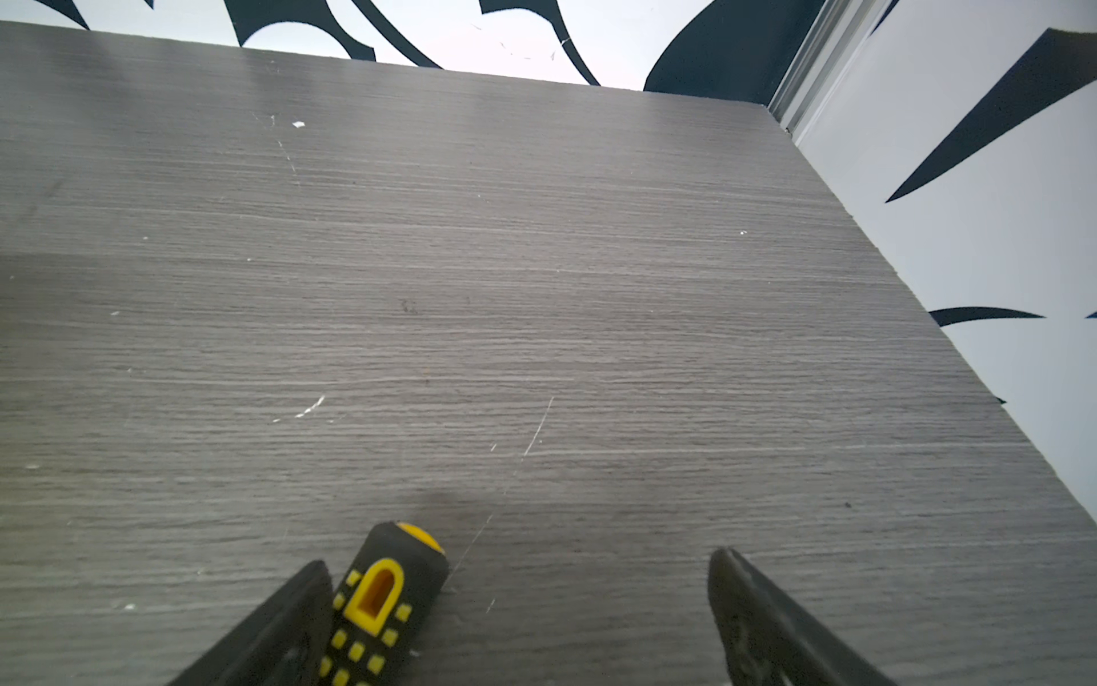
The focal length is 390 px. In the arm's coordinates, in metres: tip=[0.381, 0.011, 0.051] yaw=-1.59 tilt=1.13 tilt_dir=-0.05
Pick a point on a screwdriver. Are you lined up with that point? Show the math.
Screwdriver: at (381, 594)
Where the gripper would land, going straight down: (520, 587)
Offset right in the image ≈ -0.039 m
Offset up in the image ≈ -0.005 m
Image right, in the arm's axes = (cos(yaw), sin(yaw)) = (cos(-1.59), sin(-1.59)) = (-0.019, -1.000)
Image up, in the arm's axes = (-sin(yaw), cos(yaw)) = (1.000, -0.019)
Move = offset right · image right + offset up · image up = -0.039 · (-0.019, -1.000) + (-0.005) · (1.000, -0.019) = (-0.004, 0.039) m
New position = tip + move = (0.381, 0.011) + (-0.004, 0.039) = (0.377, 0.050) m
Length of the move = √((-0.004)² + 0.039²) = 0.039 m
Lined up (within 0.02 m)? 0.039 ≥ 0.02, so no
